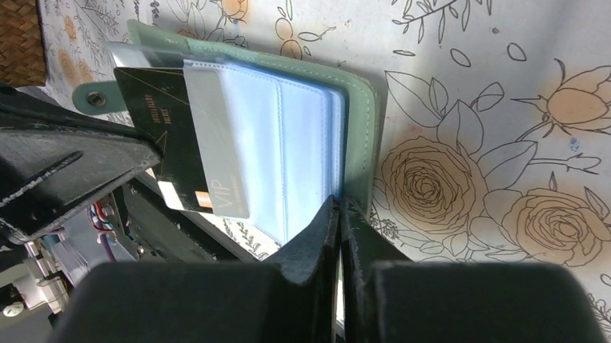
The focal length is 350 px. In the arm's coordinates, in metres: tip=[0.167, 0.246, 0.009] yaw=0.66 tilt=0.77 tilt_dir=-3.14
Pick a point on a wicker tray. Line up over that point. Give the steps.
Wicker tray: pixel (22, 56)
Where the gripper would land: (348, 197)
Offset right in the picture ≈ -0.367 m
Offset up in the picture ≈ 0.036 m
Picture right, in the arm's axes = (cos(yaw), sin(yaw)) = (cos(0.66), sin(0.66)) = (0.790, 0.613)
Picture up, in the arm's axes = (-sin(yaw), cos(yaw)) = (-0.613, 0.790)
Move = offset right × picture right + offset up × picture up = -0.367 × (0.790, 0.613) + 0.036 × (-0.613, 0.790) = (-0.312, -0.197) m
Target = tip + move = (0.167, 0.246) + (-0.312, -0.197) = (-0.145, 0.049) m
Distance to move = √((-0.312)² + (-0.197)²) = 0.369 m
Already lined up (within 0.02 m)? 0.369 ≥ 0.02, so no
